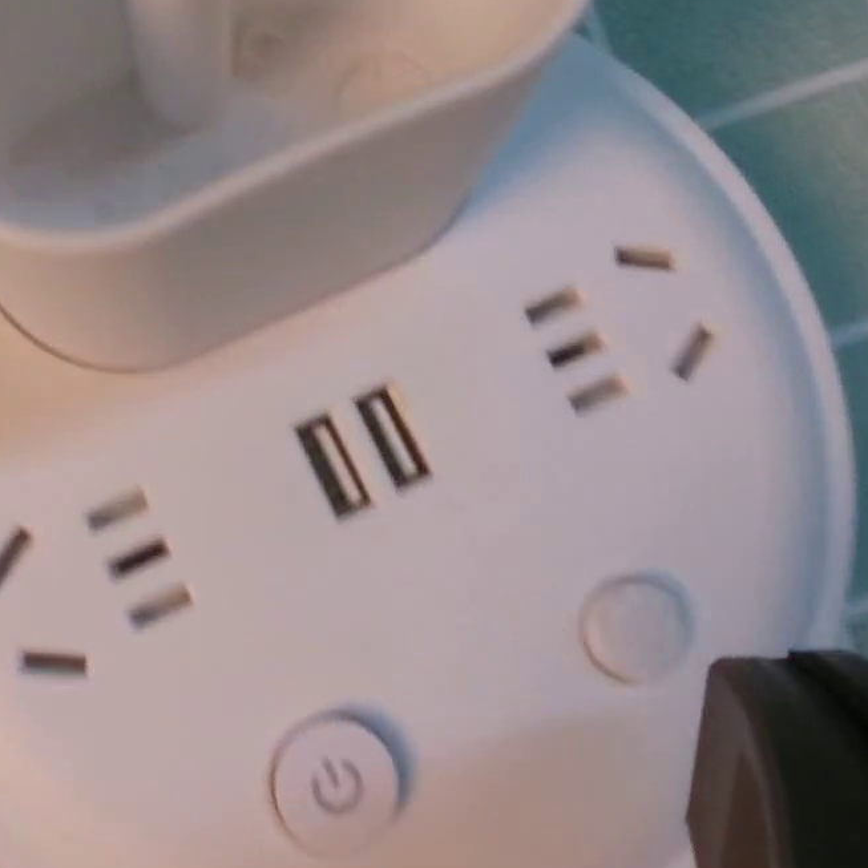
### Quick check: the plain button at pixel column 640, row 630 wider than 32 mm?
No.

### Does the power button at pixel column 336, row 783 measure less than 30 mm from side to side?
Yes.

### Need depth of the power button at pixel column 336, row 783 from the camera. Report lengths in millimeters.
146 mm.

